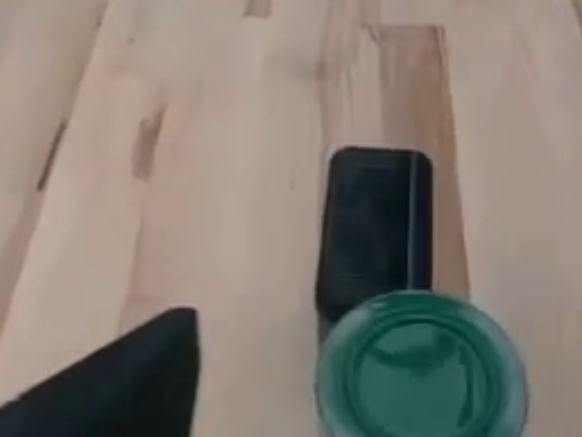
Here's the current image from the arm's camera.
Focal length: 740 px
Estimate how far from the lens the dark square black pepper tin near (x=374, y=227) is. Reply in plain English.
The dark square black pepper tin near (x=374, y=227) sits about 207mm away.
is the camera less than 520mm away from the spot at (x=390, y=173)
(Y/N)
Y
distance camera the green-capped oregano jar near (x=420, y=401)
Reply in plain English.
That's 150mm.
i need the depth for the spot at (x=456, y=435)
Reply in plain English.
146mm, roughly.
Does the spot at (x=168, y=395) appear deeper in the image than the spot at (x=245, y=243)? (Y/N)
N
